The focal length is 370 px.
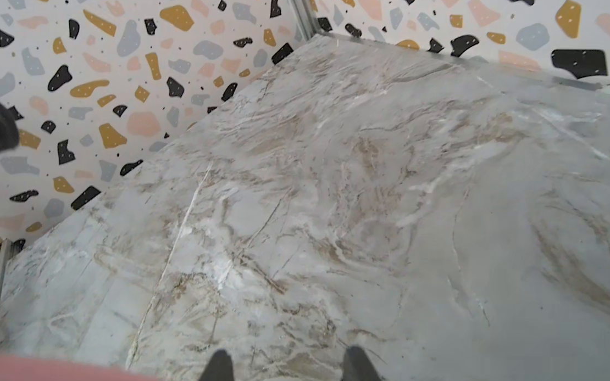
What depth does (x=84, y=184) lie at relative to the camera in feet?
2.327

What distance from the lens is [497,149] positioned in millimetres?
394

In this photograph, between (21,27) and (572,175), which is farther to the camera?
(21,27)

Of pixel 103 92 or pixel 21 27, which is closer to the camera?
pixel 21 27

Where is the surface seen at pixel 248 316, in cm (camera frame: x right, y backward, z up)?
(-5.7, -37.1, -11.3)

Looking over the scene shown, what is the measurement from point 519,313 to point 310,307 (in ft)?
0.544

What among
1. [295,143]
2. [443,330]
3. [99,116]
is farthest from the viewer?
[99,116]

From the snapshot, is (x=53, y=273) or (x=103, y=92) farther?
(x=103, y=92)

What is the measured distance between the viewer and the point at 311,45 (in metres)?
0.749

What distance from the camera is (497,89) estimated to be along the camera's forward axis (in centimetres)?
45.4

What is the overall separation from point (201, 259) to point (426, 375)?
27.0 centimetres

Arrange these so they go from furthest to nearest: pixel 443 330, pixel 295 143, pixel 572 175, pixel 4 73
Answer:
1. pixel 4 73
2. pixel 295 143
3. pixel 572 175
4. pixel 443 330

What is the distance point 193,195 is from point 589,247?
454mm

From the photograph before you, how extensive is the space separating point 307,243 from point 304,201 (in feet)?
0.198

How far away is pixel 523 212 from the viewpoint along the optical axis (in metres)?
0.337

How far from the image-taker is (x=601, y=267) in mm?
288

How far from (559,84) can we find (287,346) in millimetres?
397

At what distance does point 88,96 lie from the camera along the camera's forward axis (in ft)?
2.139

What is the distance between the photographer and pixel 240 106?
2.234 feet

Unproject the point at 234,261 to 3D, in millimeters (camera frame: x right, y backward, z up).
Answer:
(-81, -423, -73)

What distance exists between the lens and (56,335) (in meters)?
0.453

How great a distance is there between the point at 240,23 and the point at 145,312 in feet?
1.842

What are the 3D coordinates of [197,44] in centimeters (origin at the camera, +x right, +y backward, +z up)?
(-22.0, -71.6, 27.9)
